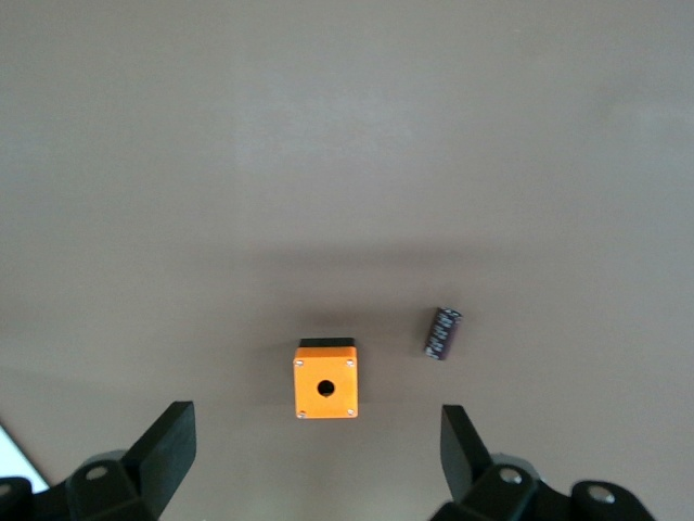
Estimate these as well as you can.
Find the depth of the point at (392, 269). I'd say 524 millimeters.
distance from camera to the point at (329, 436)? It's about 568 millimeters away.
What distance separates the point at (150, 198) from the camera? 507 millimeters or so.
